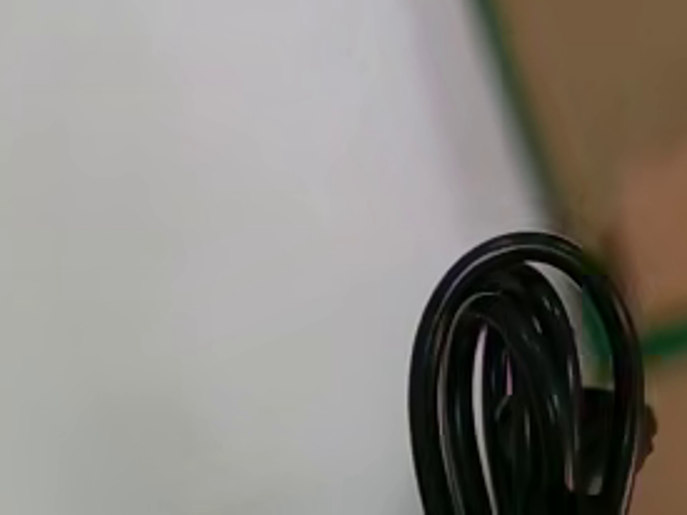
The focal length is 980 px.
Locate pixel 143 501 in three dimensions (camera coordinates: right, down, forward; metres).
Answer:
(-0.071, 0.089, 0.387)

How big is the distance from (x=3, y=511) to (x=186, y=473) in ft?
0.222

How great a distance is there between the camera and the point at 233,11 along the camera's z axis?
0.441m

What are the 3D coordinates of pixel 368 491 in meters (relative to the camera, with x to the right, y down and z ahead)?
(0.010, 0.085, 0.374)

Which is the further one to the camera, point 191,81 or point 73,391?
point 191,81

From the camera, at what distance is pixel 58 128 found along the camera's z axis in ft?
1.430

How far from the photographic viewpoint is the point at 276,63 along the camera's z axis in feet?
1.409

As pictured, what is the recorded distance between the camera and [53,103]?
0.439 m

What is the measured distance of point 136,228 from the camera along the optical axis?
417 mm

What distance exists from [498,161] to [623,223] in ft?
0.265

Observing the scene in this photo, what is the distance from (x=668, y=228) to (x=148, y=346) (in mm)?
205

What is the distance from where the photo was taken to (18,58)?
17.65 inches

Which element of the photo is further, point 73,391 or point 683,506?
point 73,391

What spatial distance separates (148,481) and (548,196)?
0.613 feet

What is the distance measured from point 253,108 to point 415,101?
0.069 m

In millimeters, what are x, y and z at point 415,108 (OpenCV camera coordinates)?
(31, -63, 413)

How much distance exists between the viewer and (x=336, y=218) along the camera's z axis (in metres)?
0.405

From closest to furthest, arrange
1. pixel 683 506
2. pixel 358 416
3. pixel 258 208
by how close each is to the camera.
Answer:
pixel 683 506
pixel 358 416
pixel 258 208

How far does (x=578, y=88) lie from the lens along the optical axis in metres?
0.407

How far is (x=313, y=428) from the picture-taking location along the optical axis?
1.256 feet

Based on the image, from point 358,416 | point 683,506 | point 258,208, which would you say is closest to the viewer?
point 683,506

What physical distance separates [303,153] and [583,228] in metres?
0.123
